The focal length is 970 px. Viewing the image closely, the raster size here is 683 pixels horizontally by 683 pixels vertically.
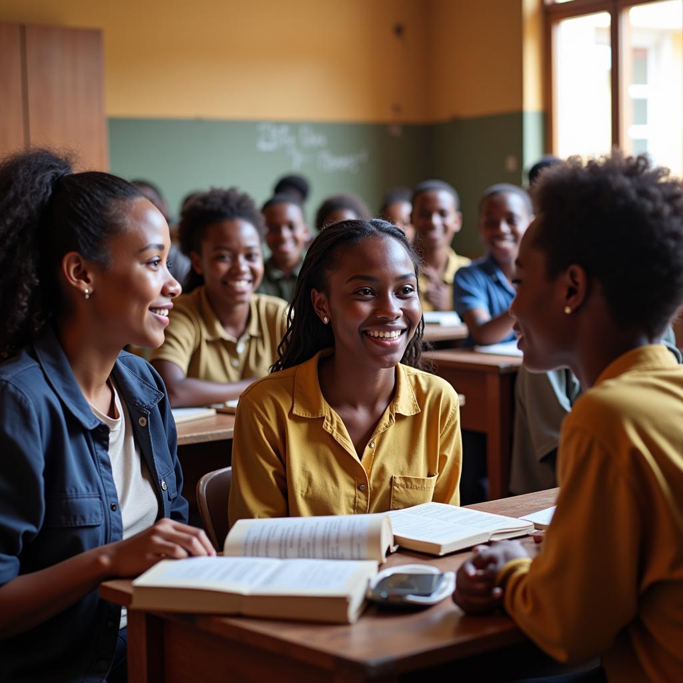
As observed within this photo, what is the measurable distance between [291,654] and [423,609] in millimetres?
208

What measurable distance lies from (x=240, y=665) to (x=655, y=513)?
58 centimetres

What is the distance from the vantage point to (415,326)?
2.09 metres

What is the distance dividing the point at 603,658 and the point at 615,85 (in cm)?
680

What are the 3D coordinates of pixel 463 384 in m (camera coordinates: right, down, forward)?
(0.48, 0.17, 3.83)

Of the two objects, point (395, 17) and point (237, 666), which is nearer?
point (237, 666)

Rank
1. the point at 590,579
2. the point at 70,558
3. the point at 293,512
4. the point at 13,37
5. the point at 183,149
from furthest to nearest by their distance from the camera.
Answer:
the point at 183,149 → the point at 13,37 → the point at 293,512 → the point at 70,558 → the point at 590,579

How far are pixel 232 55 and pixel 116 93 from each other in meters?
1.14

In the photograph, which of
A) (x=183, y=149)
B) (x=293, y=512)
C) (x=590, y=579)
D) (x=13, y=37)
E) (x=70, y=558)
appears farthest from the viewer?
(x=183, y=149)

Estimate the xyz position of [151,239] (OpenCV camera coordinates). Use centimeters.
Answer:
(-35, -19, 177)

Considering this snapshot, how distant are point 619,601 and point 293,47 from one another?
773 centimetres

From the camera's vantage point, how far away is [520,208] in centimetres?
450

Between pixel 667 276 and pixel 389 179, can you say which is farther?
pixel 389 179

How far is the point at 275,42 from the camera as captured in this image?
27.0ft

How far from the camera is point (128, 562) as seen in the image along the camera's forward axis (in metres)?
1.45

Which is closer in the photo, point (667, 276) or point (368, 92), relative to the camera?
point (667, 276)

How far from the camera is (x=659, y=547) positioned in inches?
46.4

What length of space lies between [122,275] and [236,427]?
393mm

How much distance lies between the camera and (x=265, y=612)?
1.26 metres

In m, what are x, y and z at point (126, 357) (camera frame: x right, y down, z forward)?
(-0.42, 0.03, 1.90)

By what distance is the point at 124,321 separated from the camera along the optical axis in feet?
5.67

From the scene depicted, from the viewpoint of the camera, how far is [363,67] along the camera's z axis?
8680mm

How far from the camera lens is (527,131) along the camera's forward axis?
8.03m
